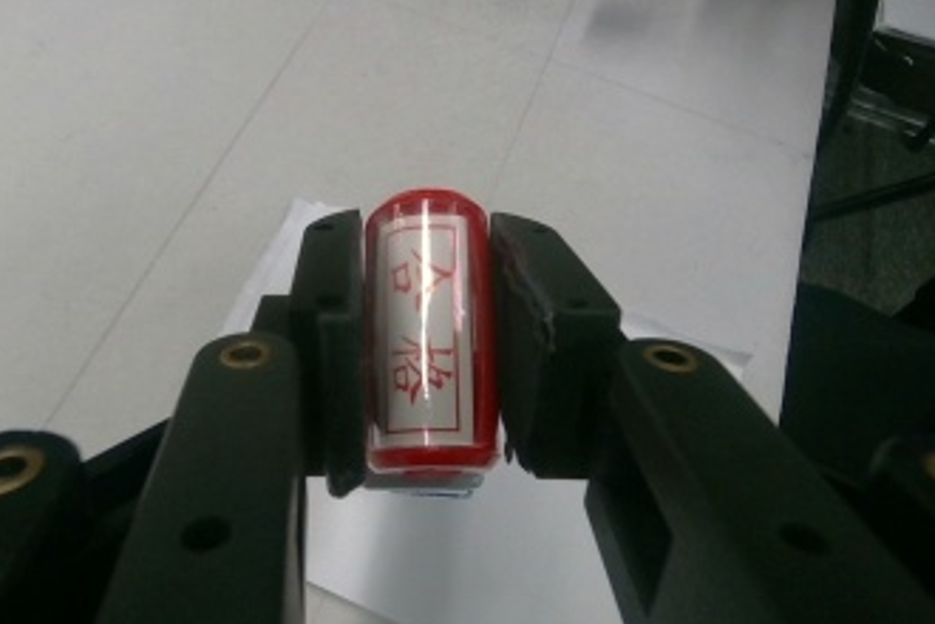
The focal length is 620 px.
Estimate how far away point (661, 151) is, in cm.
22.9
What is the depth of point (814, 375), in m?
0.30
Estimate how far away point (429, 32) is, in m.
0.25
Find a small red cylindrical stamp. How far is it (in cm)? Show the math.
Position in the image: (429, 341)
Edge pixels: (428, 191), (434, 477)
Apparent size = √((434 - 428)² + (477 - 191)²) = 286 px
Physical size ≈ 4.9 cm
Distance = focal length · physical size / apparent size = 620 · 4.9 / 286 = 10.6 cm
